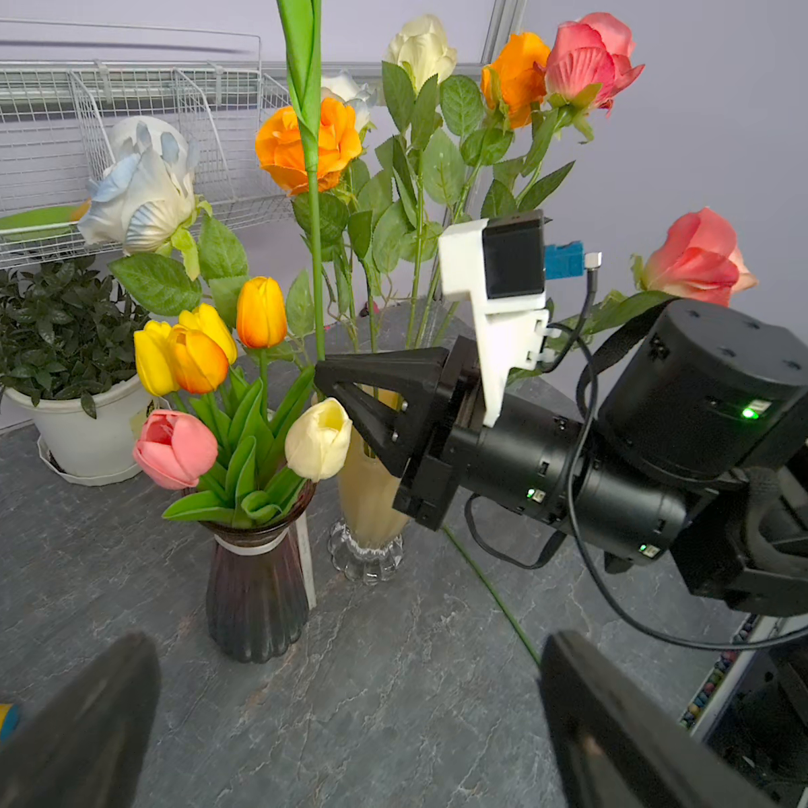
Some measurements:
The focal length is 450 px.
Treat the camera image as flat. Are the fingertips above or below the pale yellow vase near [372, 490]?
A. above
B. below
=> B.
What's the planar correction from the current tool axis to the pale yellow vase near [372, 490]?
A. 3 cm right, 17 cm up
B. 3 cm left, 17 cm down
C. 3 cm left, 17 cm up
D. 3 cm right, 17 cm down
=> D.
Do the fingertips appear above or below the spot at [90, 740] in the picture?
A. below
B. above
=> B.
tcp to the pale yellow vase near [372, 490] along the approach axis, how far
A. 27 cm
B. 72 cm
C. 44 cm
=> A.
